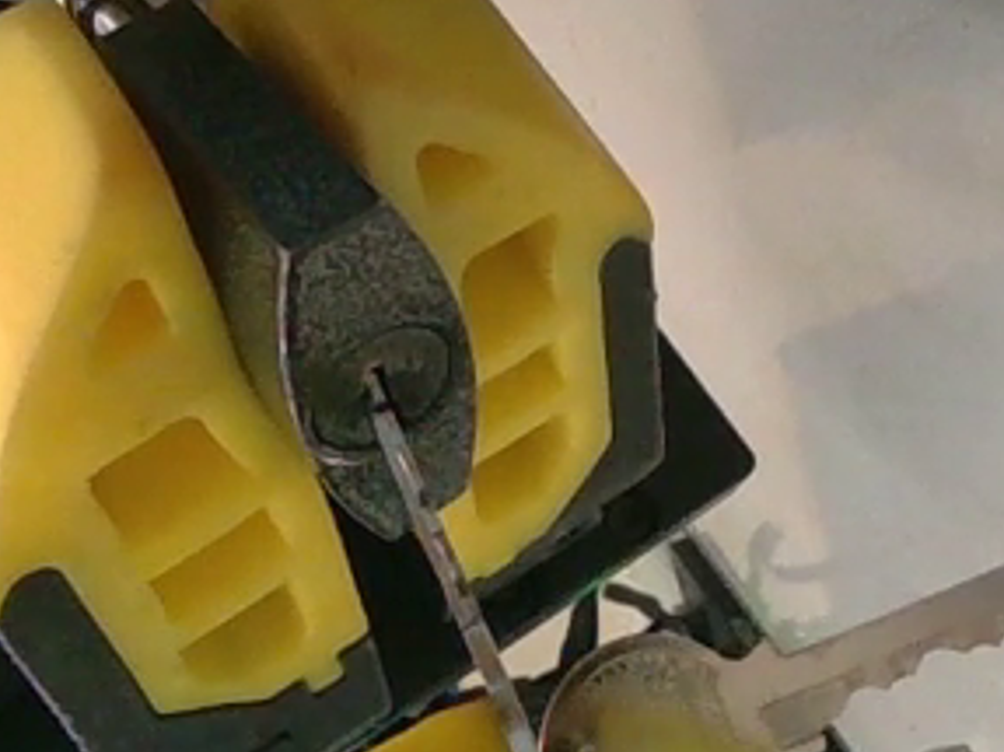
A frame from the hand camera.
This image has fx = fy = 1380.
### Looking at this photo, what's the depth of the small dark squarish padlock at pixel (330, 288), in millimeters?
88 millimeters

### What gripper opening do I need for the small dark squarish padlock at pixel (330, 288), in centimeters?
1.3 centimeters

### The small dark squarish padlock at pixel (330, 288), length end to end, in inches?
1.6 inches

